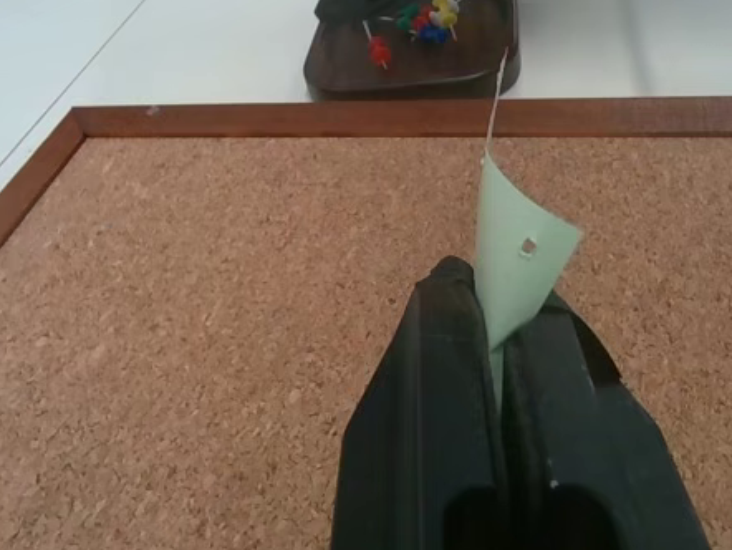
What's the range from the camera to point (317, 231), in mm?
208 mm
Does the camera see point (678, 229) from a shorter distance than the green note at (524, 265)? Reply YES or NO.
NO
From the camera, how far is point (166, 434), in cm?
17.3 cm
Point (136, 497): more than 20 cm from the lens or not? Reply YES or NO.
NO
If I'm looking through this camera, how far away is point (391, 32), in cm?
27.2 cm
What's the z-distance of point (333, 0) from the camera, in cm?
26.2 cm
